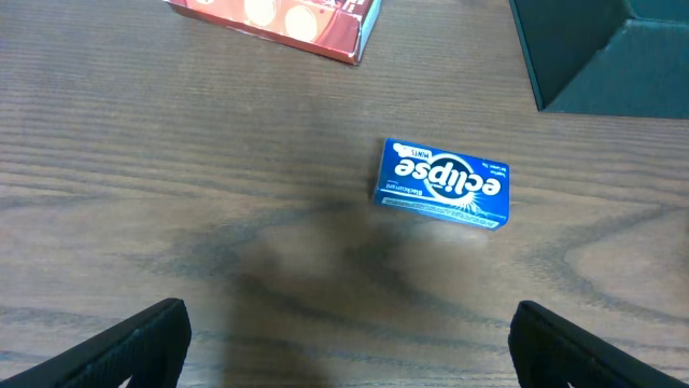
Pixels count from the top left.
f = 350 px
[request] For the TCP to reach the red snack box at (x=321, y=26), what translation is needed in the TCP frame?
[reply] left by 0.7 inches, then up by 2.8 inches, then forward by 7.1 inches
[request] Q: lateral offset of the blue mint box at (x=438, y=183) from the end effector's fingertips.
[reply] right by 2.1 inches
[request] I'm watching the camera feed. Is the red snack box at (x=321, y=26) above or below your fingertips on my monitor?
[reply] above
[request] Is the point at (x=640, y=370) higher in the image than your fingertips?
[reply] no
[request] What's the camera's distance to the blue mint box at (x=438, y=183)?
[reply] 7.8 inches
